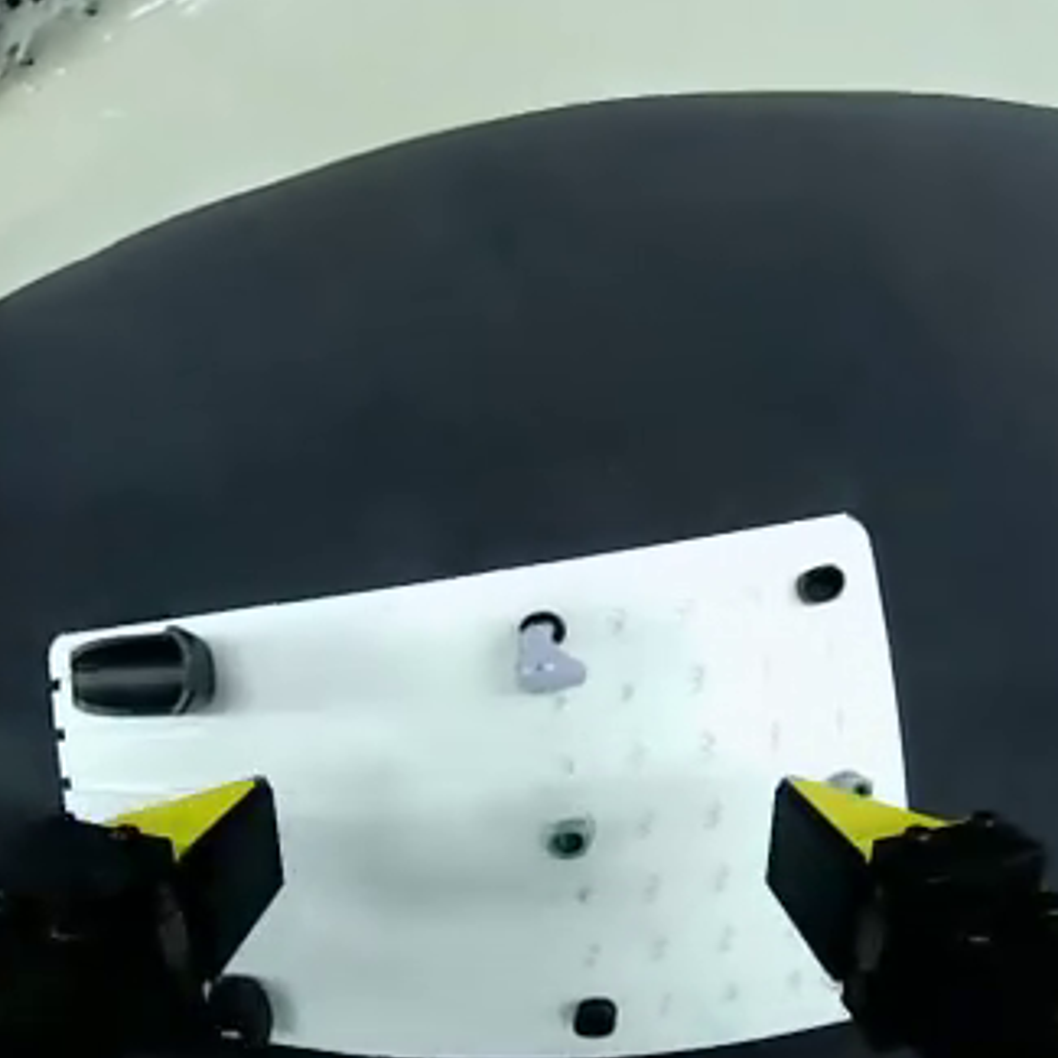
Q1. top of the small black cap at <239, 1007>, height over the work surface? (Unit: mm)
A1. 24 mm

